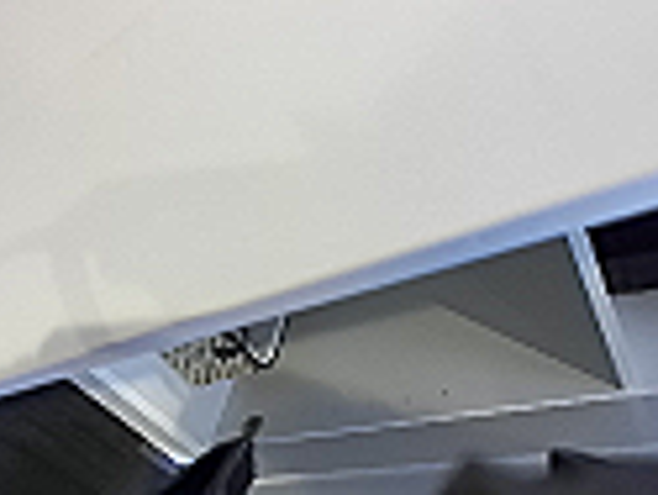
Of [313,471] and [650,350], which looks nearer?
[650,350]

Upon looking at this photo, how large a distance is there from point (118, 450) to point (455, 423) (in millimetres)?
605

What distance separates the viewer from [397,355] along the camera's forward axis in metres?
0.81

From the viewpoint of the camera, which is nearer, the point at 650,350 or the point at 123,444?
the point at 650,350

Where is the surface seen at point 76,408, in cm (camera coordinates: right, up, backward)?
(-44.2, -28.1, -79.7)

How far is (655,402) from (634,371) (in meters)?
0.04

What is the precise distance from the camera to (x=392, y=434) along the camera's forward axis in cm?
71.4

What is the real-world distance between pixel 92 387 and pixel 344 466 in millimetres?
455

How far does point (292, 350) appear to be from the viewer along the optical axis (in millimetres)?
1003

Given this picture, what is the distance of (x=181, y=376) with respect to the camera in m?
0.92

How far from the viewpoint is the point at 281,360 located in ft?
3.25

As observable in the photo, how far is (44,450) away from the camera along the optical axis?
0.73 meters

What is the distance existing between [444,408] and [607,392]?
0.695 ft

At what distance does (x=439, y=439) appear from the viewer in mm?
666

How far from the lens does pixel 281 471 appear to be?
2.525ft

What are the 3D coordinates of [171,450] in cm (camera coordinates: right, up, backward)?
(-31.0, -39.9, -90.1)

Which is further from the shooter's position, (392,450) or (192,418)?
(192,418)

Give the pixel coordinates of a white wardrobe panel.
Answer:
(271,160)
